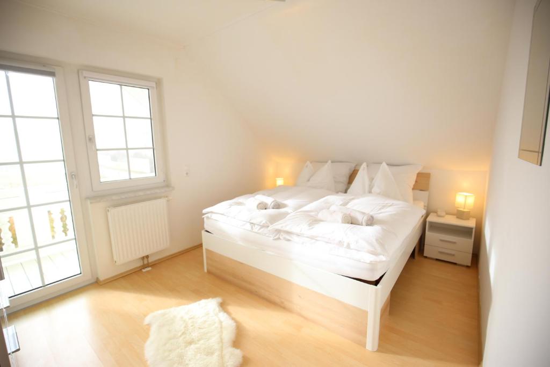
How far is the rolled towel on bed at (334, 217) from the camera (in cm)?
218.2
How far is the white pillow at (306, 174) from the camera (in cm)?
394.9
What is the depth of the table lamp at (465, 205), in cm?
300.2
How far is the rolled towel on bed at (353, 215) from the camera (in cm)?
213.3
